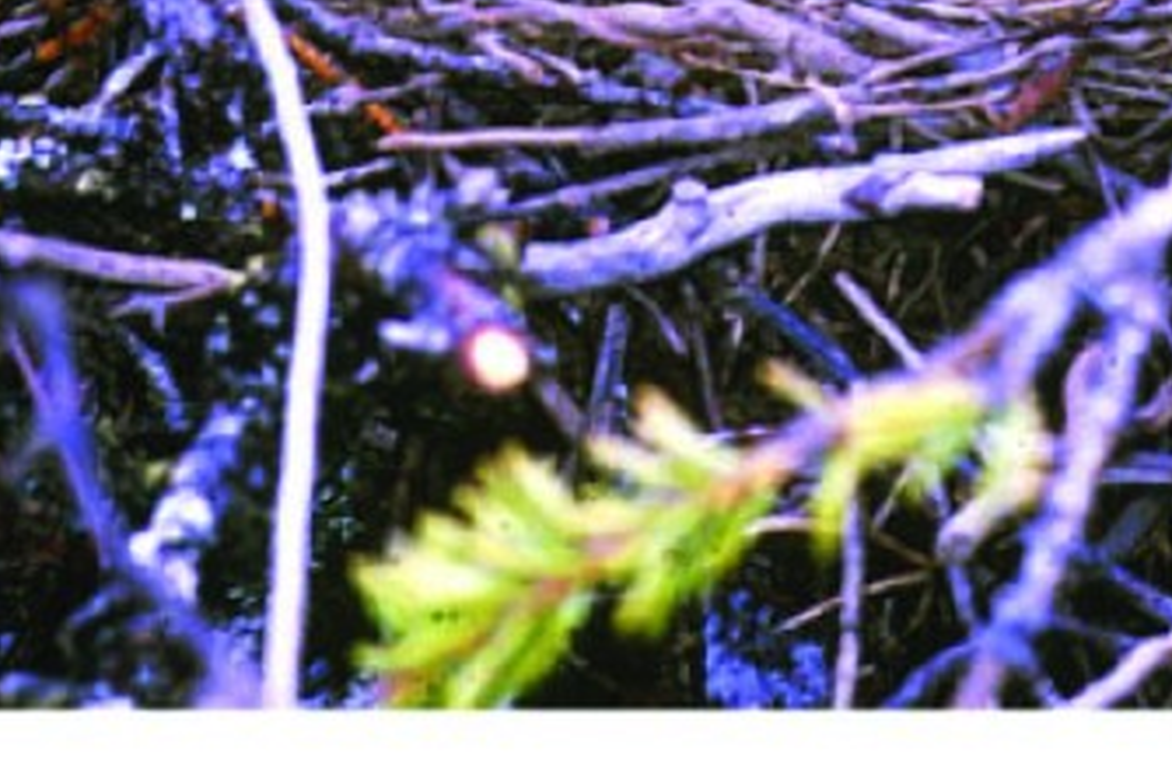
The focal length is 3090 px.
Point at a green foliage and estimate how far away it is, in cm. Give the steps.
Location: (652, 526)
Opposite edges: (379, 631), (1023, 414)
Apparent size = sqrt((1023 - 379)^2 + (631 - 414)^2) = 680 px
Physical size: about 7.5 cm
Distance from the camera = focal length * physical size / apparent size = 3090 * 7.5 / 680 = 34.1 cm
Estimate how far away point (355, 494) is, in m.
0.465
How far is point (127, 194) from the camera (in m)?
0.469
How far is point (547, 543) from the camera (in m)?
0.344
